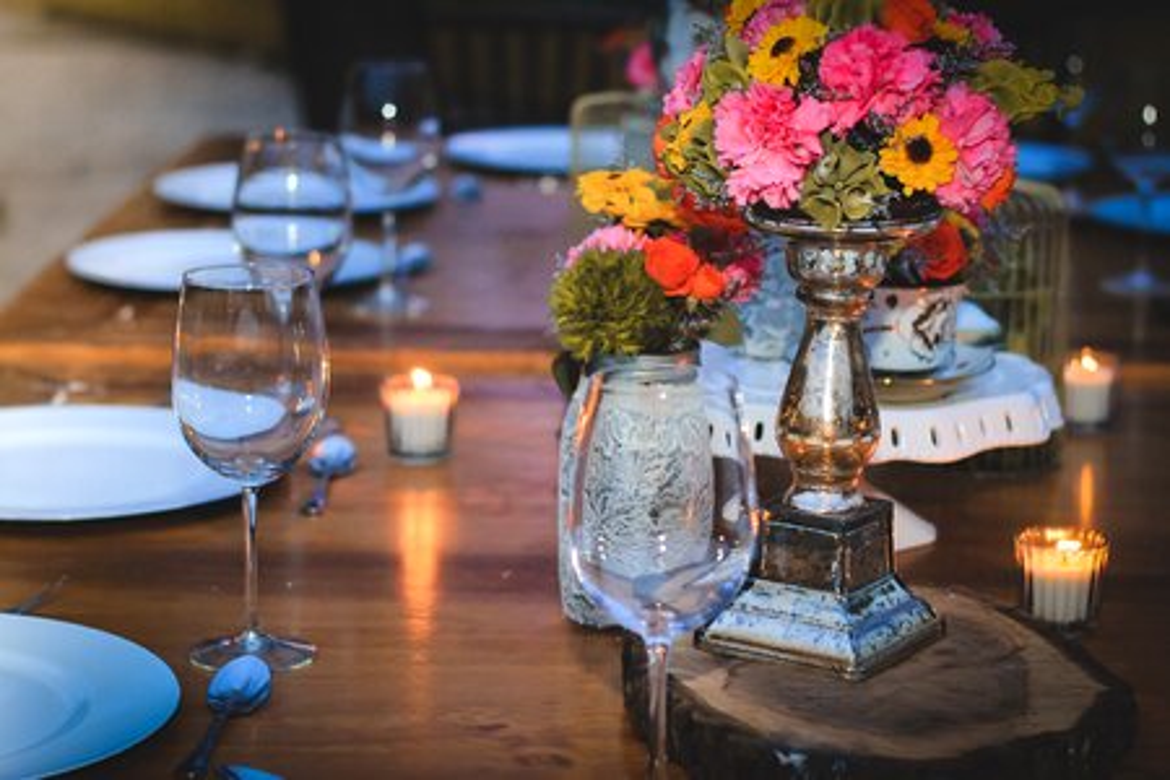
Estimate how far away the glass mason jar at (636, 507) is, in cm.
131.1
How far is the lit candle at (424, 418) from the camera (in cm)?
196.8
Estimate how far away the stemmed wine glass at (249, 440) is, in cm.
151.3
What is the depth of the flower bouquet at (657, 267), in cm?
161.1
